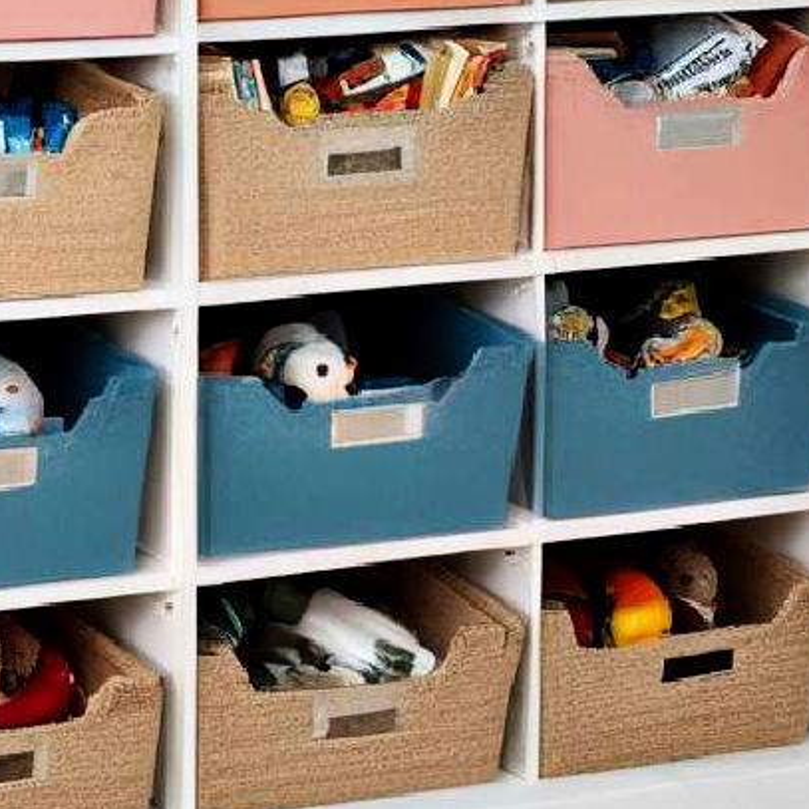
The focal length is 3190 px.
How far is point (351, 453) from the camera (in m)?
2.752
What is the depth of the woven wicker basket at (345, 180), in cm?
272.1
